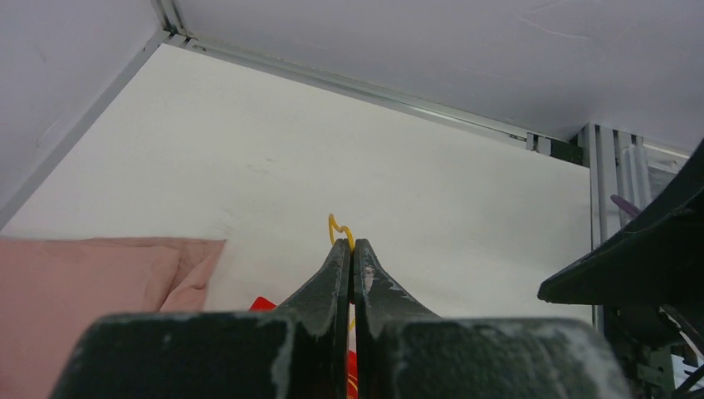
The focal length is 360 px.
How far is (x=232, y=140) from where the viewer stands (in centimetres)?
50.4

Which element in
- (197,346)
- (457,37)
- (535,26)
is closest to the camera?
(197,346)

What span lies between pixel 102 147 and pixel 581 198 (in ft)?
2.215

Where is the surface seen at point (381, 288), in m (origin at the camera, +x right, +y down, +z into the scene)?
(0.006, 0.022, 0.092)

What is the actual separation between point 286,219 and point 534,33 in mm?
413

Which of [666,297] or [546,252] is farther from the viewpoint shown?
[546,252]

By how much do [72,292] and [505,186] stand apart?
1.792 ft

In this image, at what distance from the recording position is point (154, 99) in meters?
0.525

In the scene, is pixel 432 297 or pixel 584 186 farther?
pixel 584 186

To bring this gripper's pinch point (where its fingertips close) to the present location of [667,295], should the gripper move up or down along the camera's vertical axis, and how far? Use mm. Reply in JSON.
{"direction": "down", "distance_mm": 36}

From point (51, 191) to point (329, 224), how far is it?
0.348m

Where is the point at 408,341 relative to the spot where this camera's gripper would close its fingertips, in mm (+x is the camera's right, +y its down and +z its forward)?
(6, -6, -117)

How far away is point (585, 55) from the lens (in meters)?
0.482

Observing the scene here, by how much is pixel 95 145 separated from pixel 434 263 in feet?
1.564

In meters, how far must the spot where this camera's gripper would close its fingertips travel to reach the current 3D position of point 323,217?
0.317

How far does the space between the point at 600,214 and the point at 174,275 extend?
0.566m

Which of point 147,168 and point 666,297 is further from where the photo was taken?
point 147,168

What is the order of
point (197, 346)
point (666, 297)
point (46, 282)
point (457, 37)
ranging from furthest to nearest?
point (457, 37) > point (46, 282) > point (666, 297) > point (197, 346)

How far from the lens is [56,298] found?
0.372m

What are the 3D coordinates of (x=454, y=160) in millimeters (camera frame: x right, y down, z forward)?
(142, -60, 528)

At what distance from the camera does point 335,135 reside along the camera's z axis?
52.6 cm

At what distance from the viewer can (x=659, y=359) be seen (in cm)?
41.1

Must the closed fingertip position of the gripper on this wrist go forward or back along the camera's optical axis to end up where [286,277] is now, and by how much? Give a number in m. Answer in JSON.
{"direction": "forward", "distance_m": 0.273}

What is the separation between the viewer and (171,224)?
0.438 metres

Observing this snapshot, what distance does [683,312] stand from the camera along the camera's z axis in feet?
0.664

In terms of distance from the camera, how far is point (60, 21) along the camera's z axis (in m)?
0.445

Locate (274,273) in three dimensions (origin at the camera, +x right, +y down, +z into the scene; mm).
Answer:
(-98, 86, 423)
